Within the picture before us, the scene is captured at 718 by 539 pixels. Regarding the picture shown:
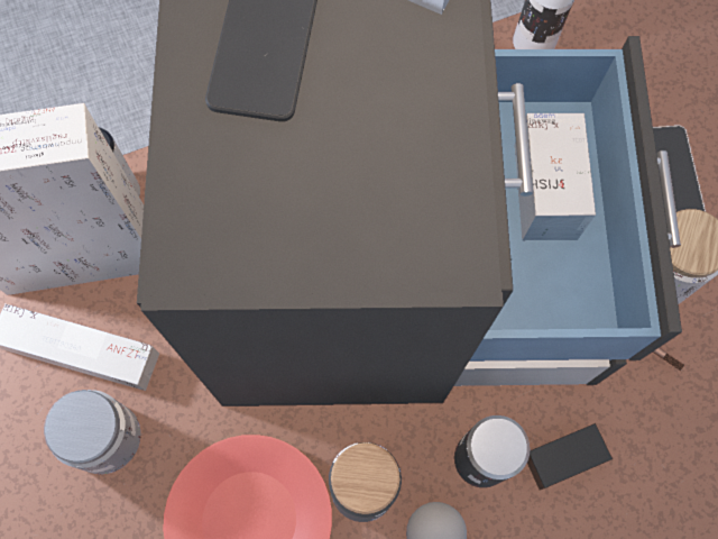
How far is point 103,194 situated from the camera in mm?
828

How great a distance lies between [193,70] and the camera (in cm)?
67.3

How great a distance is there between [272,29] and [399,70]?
0.11 m

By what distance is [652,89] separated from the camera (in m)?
1.15

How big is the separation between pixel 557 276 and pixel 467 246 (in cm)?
30.4

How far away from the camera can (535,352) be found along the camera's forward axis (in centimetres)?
83.4

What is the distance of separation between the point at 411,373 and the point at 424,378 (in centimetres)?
3.3

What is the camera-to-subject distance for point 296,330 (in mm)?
668

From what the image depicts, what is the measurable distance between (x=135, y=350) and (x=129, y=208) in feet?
0.58

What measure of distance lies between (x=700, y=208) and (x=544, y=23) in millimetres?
315

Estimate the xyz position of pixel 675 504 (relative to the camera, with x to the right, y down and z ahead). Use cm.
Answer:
(36.9, 27.4, 96.6)

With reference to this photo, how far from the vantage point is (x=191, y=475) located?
3.135ft

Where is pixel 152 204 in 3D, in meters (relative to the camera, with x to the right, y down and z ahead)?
(-0.157, -0.049, 0.635)

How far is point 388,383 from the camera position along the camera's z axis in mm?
879

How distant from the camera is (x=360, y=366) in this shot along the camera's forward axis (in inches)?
31.45

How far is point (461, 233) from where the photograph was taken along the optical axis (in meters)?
0.63

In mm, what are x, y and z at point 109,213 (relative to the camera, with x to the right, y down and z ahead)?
(-259, -58, 871)

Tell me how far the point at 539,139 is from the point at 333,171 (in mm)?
312
